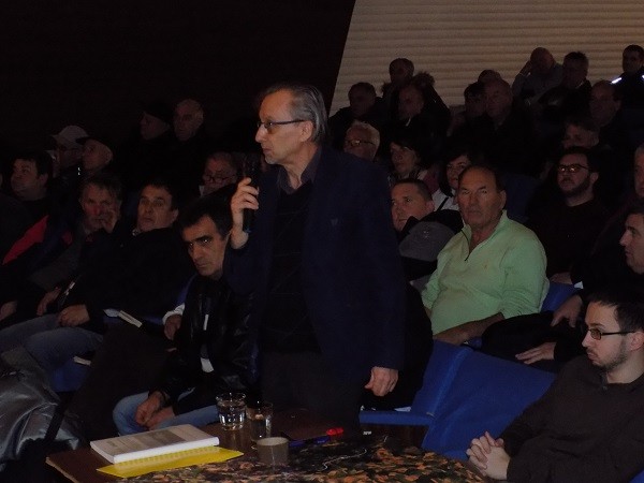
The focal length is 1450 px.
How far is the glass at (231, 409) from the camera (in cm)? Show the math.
Endpoints: (231, 392), (231, 430)
Real size ≈ 10.1 cm
Size in pixels = 430 − 392 = 38 px
Distance from the camera = focal length × real size / size in pixels = 1450 × 10.1 / 38 = 385.4 cm
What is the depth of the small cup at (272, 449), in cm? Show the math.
Endpoints: (256, 449), (289, 449)
Real size ≈ 8.0 cm
Size in pixels = 289 − 256 = 33 px
Distance from the camera = focal length × real size / size in pixels = 1450 × 8.0 / 33 = 351.5 cm
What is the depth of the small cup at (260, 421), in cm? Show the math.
Endpoints: (257, 401), (257, 440)
Real size ≈ 10.4 cm
Size in pixels = 440 − 401 = 39 px
Distance from the camera = focal length × real size / size in pixels = 1450 × 10.4 / 39 = 386.7 cm
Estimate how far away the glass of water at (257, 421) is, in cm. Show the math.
Endpoints: (258, 400), (258, 440)
Real size ≈ 10.4 cm
Size in pixels = 440 − 400 = 40 px
Distance from the camera = focal length × real size / size in pixels = 1450 × 10.4 / 40 = 377.0 cm
